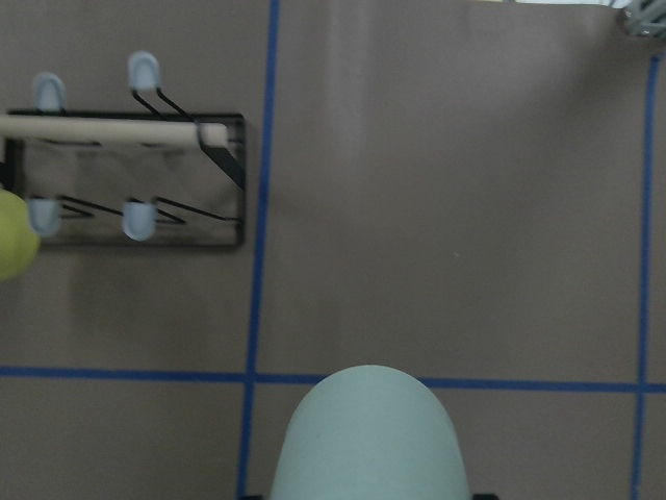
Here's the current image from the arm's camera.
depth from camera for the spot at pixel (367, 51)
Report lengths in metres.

0.499 metres

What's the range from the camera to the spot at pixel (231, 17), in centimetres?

46.3 centimetres

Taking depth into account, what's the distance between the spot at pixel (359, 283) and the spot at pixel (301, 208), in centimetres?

9.9 centimetres

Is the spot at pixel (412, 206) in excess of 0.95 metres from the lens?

no

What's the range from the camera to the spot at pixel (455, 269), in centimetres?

51.6 centimetres

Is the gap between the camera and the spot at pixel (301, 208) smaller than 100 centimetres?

yes

